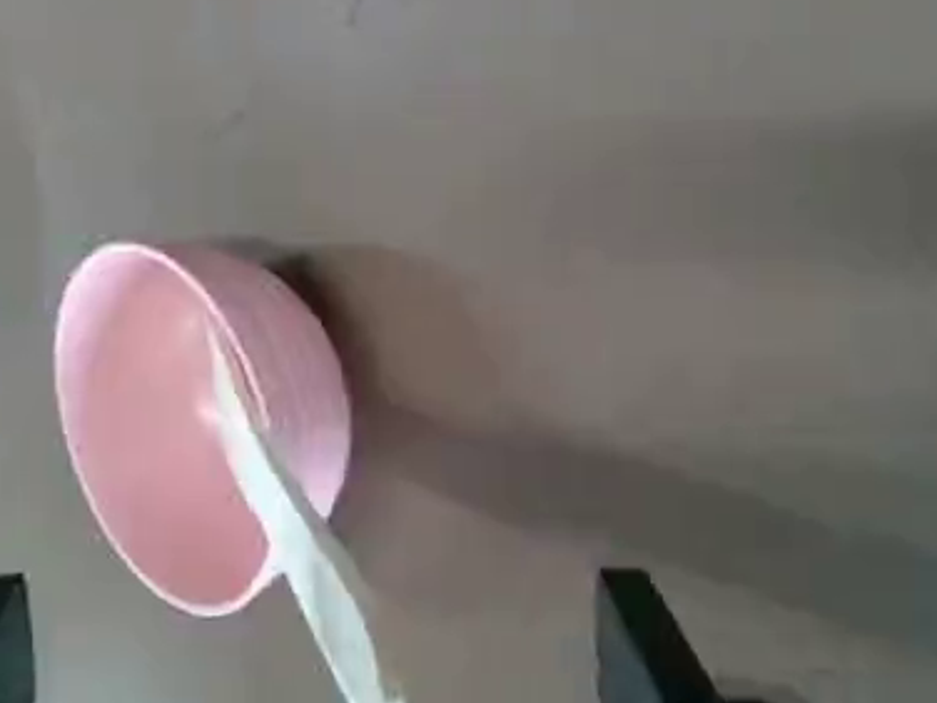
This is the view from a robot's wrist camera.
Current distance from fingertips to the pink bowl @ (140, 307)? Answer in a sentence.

From the end effector fingertips to the pink bowl it is 199 mm.

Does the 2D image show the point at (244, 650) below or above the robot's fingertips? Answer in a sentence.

The point at (244, 650) appears below the robot's fingertips in the 2D image.

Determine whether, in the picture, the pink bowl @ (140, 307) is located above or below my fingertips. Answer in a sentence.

In the picture, the pink bowl @ (140, 307) is above the fingertips.

